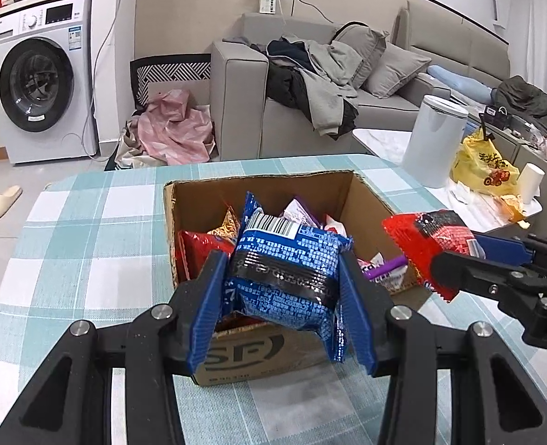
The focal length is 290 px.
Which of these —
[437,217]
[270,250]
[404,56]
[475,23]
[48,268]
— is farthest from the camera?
[475,23]

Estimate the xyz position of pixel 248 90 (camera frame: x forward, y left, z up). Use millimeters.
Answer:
(1175, 114, 583)

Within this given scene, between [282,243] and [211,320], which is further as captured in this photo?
[282,243]

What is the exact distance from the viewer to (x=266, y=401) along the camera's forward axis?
0.224 metres

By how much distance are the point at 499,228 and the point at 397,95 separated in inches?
60.36

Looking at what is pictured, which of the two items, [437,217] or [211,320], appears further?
[437,217]

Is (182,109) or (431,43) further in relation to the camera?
(431,43)

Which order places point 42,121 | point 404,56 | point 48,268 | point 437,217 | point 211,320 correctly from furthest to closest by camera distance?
1. point 404,56
2. point 42,121
3. point 48,268
4. point 437,217
5. point 211,320

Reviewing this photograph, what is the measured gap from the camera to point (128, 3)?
112.6cm

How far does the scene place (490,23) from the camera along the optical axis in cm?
208.8

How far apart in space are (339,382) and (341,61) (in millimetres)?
1667

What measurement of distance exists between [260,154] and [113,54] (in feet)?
3.118

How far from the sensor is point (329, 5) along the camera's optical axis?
5.674 ft

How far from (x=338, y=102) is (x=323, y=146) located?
0.811 ft

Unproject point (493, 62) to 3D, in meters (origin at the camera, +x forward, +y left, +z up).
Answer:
(2.359, -2.797, 1.895)

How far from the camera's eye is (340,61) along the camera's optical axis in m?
1.453

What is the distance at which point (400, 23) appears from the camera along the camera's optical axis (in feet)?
6.396

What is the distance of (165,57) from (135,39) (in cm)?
27.3

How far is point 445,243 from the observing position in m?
0.155

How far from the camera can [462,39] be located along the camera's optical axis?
2107 mm

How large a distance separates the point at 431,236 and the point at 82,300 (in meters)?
0.346

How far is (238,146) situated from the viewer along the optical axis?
136.7cm

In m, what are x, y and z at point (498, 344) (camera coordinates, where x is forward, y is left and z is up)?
(0.056, -0.062, -0.037)
